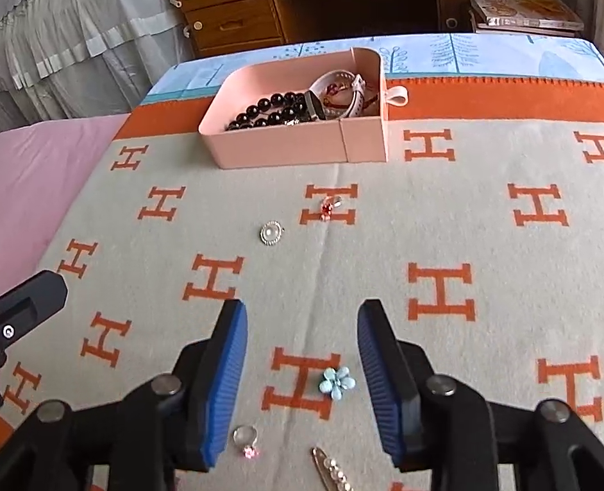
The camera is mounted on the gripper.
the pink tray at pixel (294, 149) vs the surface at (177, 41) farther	surface at (177, 41)
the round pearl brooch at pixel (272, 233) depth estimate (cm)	31.9
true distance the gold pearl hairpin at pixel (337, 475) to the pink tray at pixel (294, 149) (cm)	26.7
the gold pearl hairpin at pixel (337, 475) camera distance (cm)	20.0
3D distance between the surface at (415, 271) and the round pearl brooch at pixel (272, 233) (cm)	11.9
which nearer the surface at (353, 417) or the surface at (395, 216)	surface at (353, 417)
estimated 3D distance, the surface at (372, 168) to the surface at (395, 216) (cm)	5.8
